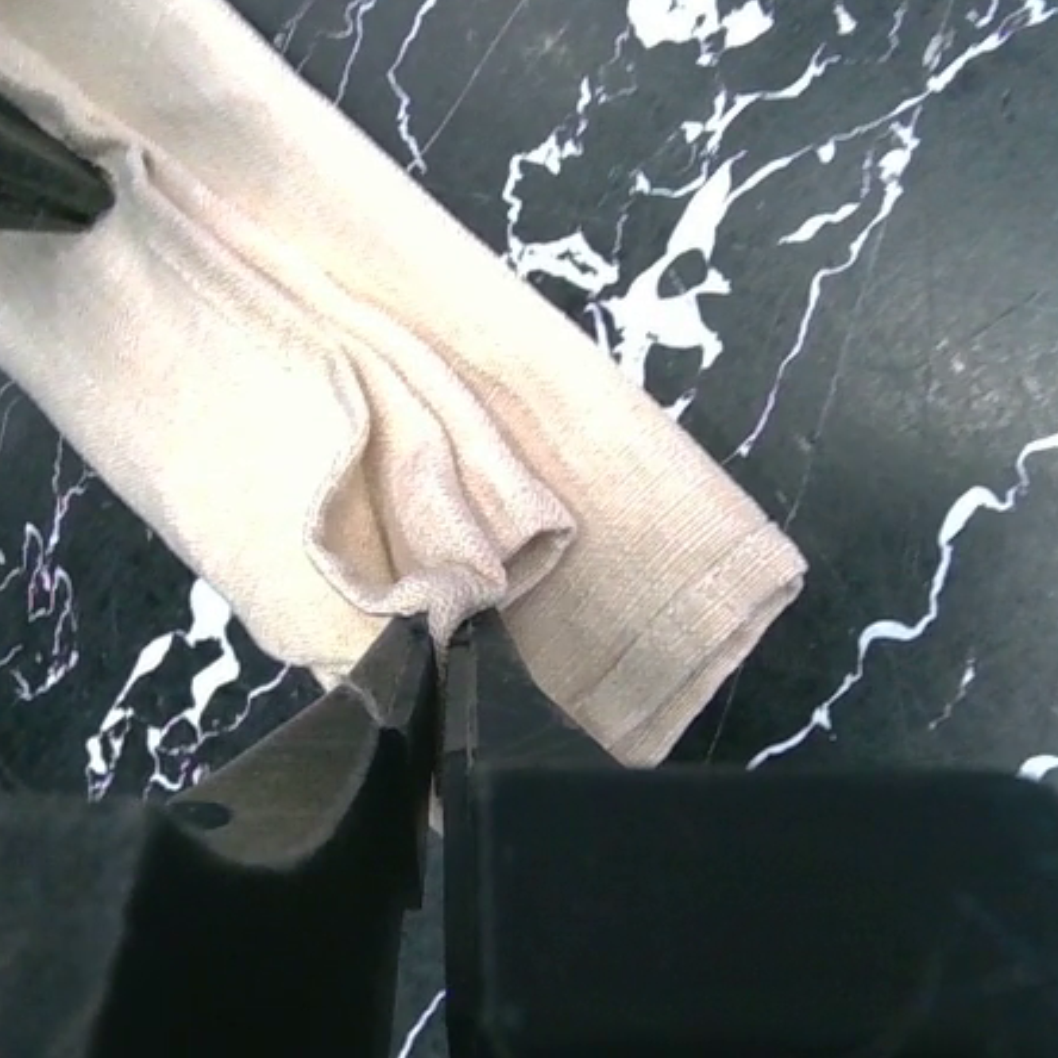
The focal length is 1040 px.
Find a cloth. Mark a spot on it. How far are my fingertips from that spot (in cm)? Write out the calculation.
Where the fingertips would meet: pixel (440, 626), depth ≈ 14.9 cm
Cloth: pixel (384, 446), depth ≈ 17.6 cm
Ahead = object depth - fingertip depth = 17.6 - 14.9 = 2.7 cm
Right of the fingertips ≈ -1.1 cm
Down from the fingertips ≈ -2.7 cm
Distance = √(ahead² + right² + down²) = √(2.7² + (-1.1)² + (-2.7)²) = 4.0 cm
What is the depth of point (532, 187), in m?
0.183
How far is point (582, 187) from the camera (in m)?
0.179
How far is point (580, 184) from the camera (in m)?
0.179
